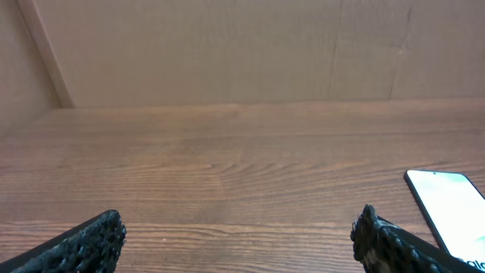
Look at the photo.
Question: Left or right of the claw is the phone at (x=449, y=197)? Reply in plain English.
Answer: Relative to my fingers, the phone at (x=449, y=197) is on my right.

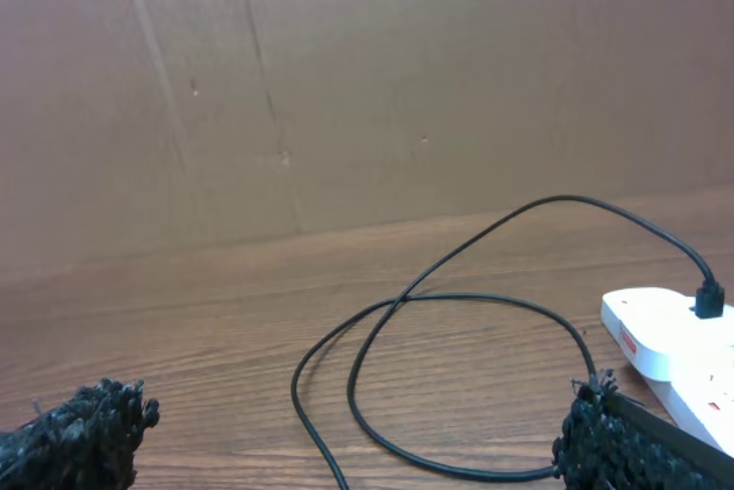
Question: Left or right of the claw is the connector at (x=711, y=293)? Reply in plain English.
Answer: Relative to my fingers, the connector at (x=711, y=293) is on my right.

